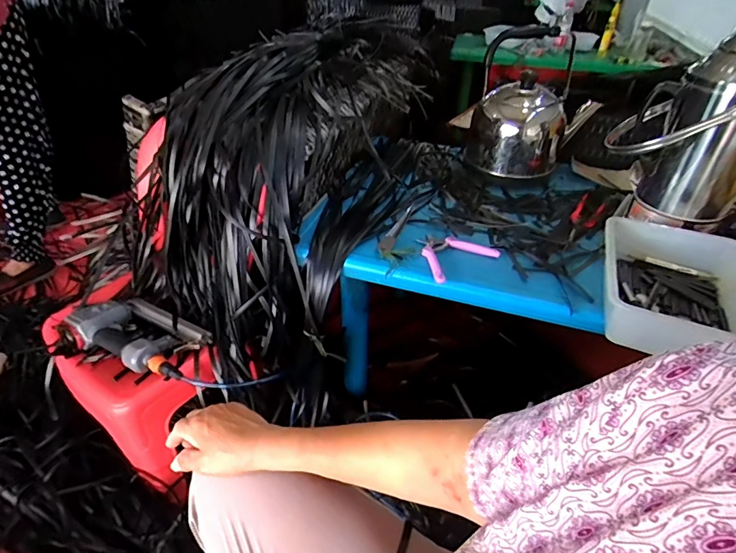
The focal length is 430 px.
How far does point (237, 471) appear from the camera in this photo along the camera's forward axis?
46.9 cm

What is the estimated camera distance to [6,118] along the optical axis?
3.962 ft

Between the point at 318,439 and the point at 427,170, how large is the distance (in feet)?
2.541

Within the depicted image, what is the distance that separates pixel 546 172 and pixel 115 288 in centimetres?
99.2

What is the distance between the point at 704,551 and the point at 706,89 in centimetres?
74.4

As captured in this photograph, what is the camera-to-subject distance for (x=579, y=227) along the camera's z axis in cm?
84.2

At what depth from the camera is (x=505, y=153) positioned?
1.050 meters

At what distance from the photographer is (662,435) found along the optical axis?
0.666ft

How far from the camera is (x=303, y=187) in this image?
0.743 m

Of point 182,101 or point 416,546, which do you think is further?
point 182,101

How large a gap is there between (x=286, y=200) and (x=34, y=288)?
45.97 inches

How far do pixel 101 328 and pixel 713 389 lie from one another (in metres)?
0.877

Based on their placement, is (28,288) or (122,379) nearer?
(122,379)

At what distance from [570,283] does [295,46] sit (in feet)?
2.436

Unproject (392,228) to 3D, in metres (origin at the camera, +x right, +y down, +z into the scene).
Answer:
(0.048, -0.096, 0.847)

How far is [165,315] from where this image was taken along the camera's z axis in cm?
83.8

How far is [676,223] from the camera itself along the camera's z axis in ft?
2.492

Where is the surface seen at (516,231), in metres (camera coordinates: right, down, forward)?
(0.290, -0.088, 0.837)

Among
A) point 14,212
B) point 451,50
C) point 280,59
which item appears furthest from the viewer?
point 451,50

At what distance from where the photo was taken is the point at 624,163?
103.0 centimetres

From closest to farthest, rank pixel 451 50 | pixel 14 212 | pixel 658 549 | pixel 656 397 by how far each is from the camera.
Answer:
pixel 658 549 → pixel 656 397 → pixel 14 212 → pixel 451 50

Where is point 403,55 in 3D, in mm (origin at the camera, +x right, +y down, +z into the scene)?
(97, -600, 1160)

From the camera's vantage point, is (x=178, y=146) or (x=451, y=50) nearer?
(x=178, y=146)
